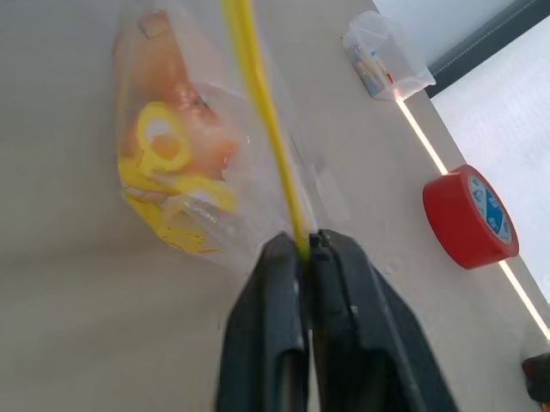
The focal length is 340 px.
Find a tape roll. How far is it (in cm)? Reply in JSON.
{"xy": [470, 222], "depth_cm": 32.9}
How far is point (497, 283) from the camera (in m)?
0.396
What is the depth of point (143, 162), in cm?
13.0
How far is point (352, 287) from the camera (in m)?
0.068
